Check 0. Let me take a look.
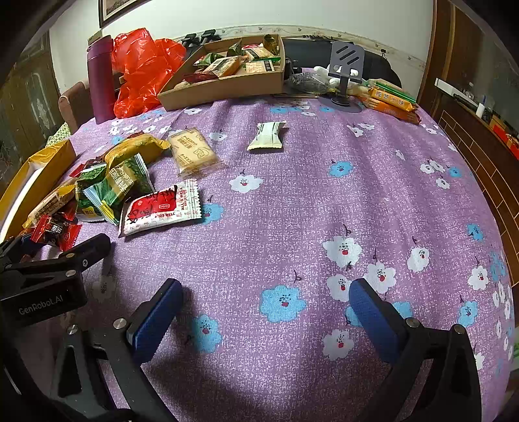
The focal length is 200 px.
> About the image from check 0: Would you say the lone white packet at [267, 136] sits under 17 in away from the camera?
Yes.
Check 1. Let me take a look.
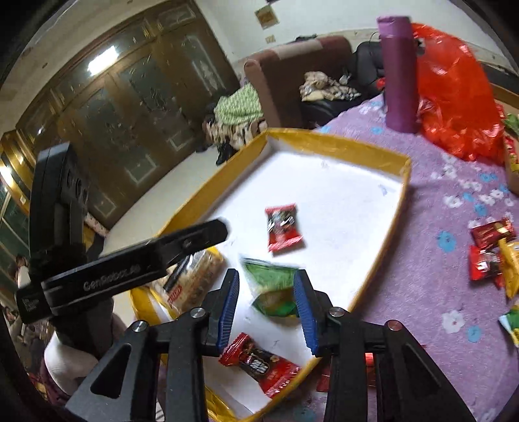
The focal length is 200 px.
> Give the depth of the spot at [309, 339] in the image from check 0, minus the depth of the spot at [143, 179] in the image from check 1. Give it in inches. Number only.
-95.0
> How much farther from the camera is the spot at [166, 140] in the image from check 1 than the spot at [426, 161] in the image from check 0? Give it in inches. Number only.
90.0
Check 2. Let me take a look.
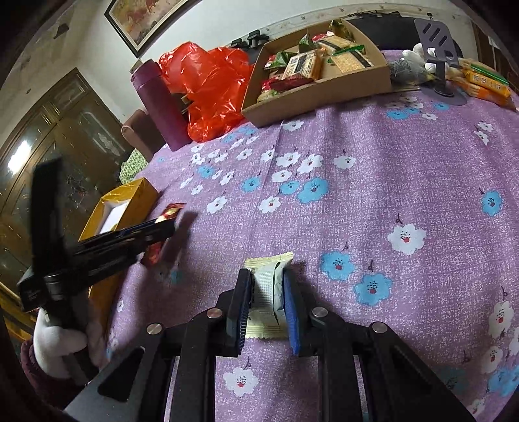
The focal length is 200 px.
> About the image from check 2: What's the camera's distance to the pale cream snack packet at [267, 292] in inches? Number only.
4.2
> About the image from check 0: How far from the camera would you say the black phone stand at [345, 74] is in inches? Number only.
9.6
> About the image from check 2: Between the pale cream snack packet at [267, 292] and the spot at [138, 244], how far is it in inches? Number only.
4.5
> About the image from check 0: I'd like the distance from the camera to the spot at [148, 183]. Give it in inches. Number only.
6.2
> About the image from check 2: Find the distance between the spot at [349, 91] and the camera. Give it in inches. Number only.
7.0
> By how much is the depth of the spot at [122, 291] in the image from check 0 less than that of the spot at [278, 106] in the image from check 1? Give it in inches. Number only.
39.6
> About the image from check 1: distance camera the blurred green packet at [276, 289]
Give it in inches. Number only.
5.5
